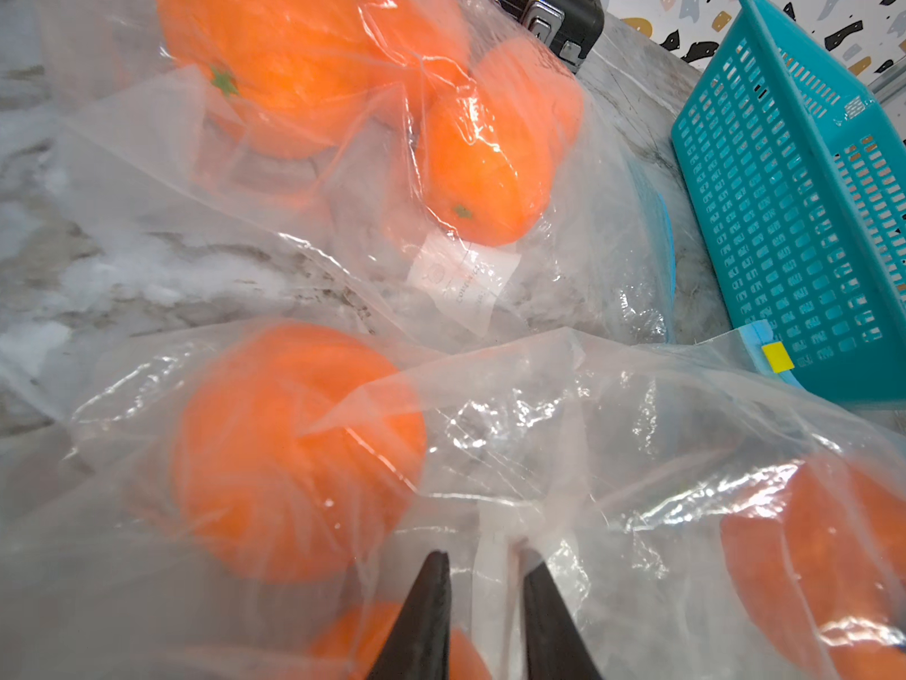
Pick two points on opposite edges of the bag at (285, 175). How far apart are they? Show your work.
Real size ≈ 35.7 cm
Edge pixels: (66, 175), (642, 175)
Apparent size = 642 − 66 = 576 px
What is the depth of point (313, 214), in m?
0.181
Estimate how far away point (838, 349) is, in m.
0.243
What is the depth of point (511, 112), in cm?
15.3
